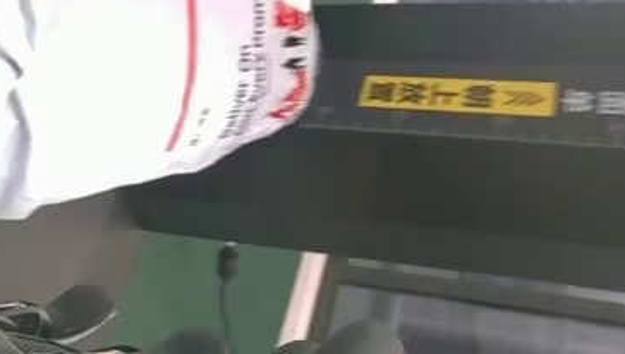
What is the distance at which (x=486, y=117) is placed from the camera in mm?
304

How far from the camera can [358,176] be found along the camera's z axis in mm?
302

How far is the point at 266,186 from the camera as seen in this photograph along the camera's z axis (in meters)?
0.309

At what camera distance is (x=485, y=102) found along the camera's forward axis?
30.9cm

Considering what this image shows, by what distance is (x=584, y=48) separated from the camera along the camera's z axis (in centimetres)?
31.2

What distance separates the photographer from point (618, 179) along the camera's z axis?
278 millimetres

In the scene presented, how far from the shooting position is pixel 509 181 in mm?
287

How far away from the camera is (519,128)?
29.9cm

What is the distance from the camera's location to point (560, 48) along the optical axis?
315mm
